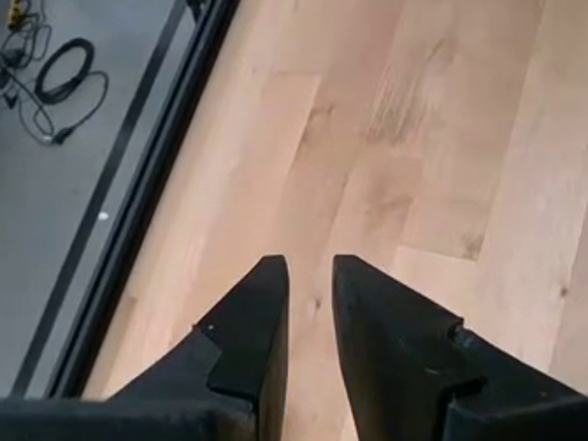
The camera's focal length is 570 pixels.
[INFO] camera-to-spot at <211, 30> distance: 48.1 cm.
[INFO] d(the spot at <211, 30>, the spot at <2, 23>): 251.3 cm.
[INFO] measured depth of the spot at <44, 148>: 202.7 cm.
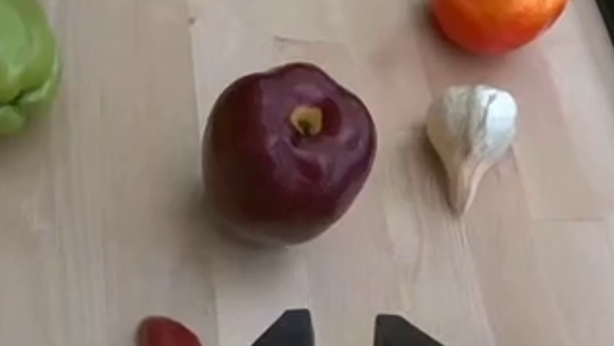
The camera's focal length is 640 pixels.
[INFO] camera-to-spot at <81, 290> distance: 26.5 cm.
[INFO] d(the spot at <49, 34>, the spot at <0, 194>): 7.3 cm.
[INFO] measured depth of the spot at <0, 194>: 27.4 cm.
